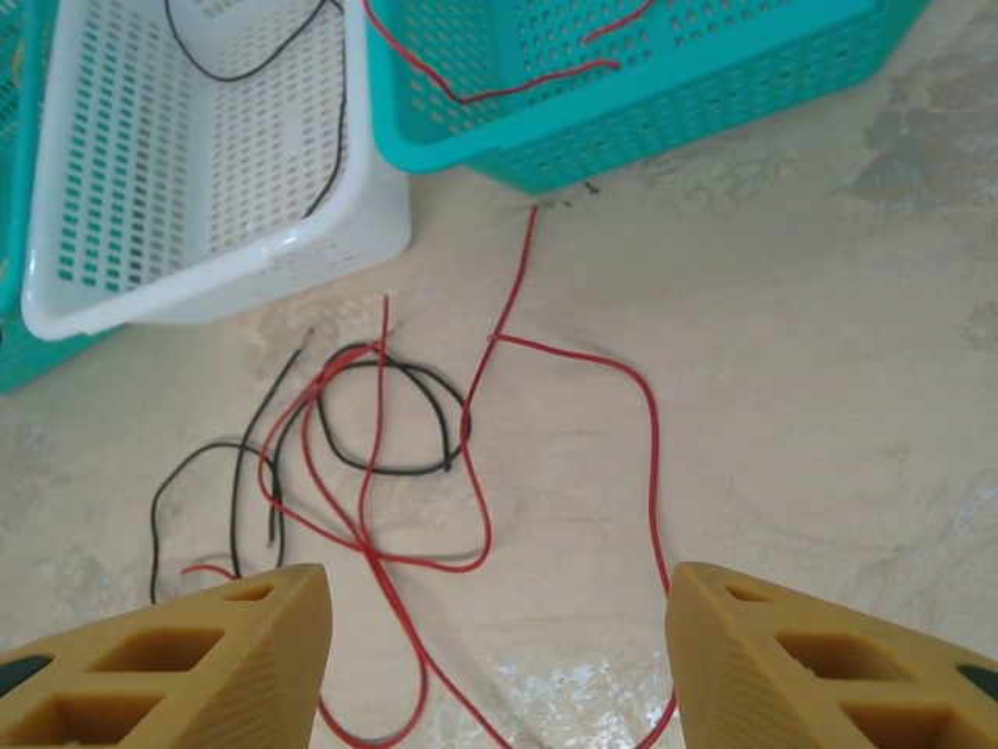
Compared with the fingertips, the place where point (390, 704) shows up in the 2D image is lower.
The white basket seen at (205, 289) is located 28 cm from the end effector's fingertips.
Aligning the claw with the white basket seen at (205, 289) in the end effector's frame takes 16 cm to the left and 3 cm down.
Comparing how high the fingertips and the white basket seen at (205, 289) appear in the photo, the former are lower.
